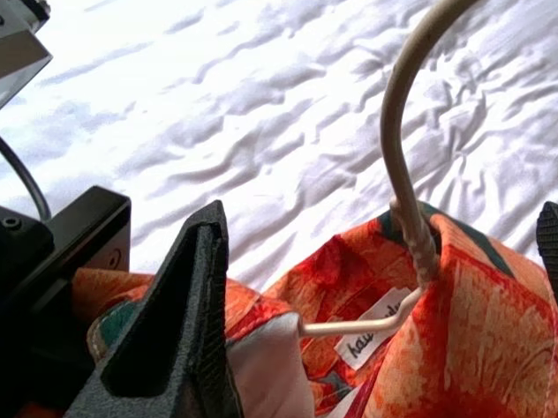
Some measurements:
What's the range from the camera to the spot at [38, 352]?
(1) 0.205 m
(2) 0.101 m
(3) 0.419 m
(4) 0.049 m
(1) 0.205 m
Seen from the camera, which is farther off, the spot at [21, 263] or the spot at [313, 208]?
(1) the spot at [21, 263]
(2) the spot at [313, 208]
(2) the spot at [313, 208]
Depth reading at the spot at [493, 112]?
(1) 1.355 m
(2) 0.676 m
(2) 0.676 m
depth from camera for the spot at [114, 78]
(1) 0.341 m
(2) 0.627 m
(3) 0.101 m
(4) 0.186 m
(2) 0.627 m
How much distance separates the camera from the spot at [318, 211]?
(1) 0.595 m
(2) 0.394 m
(1) 0.595 m
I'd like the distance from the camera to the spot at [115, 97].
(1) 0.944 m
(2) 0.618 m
(2) 0.618 m
